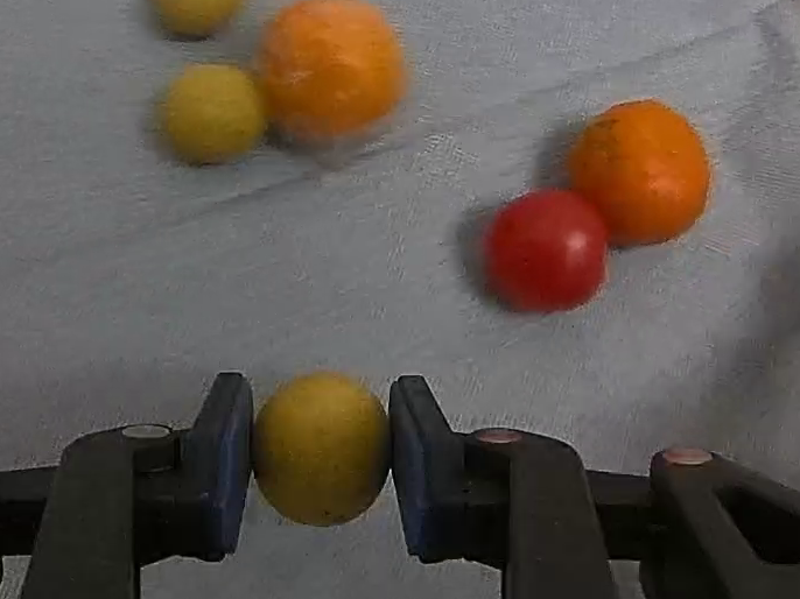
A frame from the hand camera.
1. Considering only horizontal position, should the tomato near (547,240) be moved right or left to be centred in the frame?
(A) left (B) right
A
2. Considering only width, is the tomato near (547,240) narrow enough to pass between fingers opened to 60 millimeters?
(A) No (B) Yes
B
